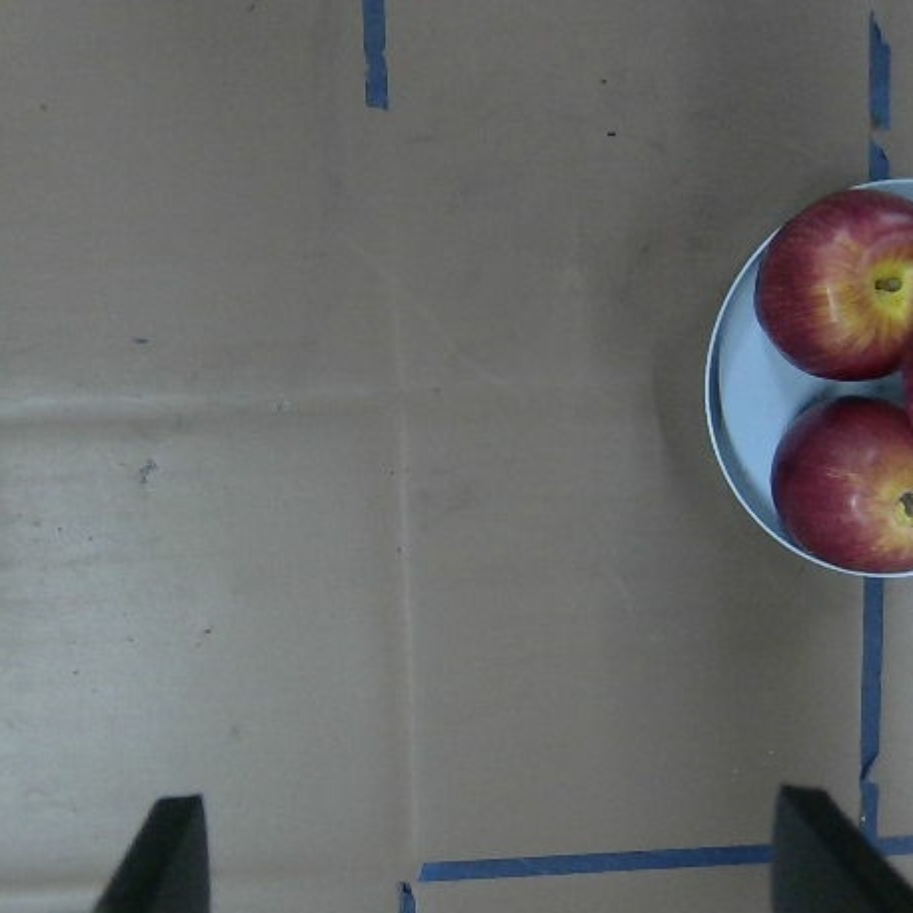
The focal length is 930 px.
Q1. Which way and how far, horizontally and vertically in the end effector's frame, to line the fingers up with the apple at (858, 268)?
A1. The gripper should go 159 mm right and 120 mm up.

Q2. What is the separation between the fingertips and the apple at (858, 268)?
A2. Around 293 mm, I'd say.

